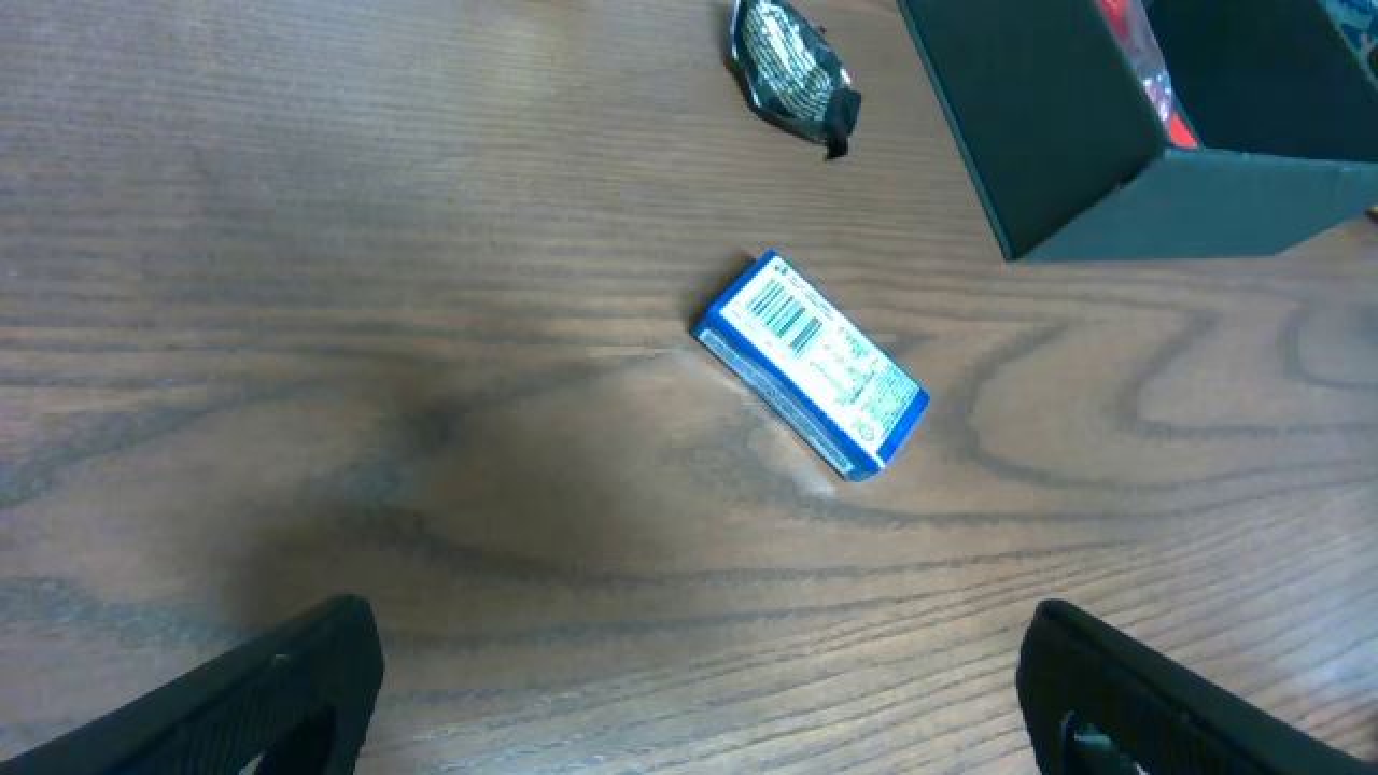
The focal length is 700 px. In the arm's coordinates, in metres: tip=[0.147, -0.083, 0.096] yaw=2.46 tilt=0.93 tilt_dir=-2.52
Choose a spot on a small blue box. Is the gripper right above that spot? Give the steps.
Small blue box: at (771, 330)
Where the gripper would land: (550, 669)
Offset right in the image: about 0.058 m
Offset up in the image: about 0.103 m
Image right, in the arm's axes = (cos(yaw), sin(yaw)) = (cos(2.46), sin(2.46)) = (-0.777, 0.630)
Image up, in the arm's axes = (-sin(yaw), cos(yaw)) = (-0.630, -0.777)
Move = offset right * image right + offset up * image up = 0.058 * (-0.777, 0.630) + 0.103 * (-0.630, -0.777) = (-0.110, -0.043) m
New position = tip + move = (0.147, -0.083) + (-0.110, -0.043) = (0.037, -0.126) m
Length of the move = sqrt((-0.110)^2 + (-0.043)^2) = 0.118 m
Lined up (within 0.02 m)? 0.118 >= 0.02, so no
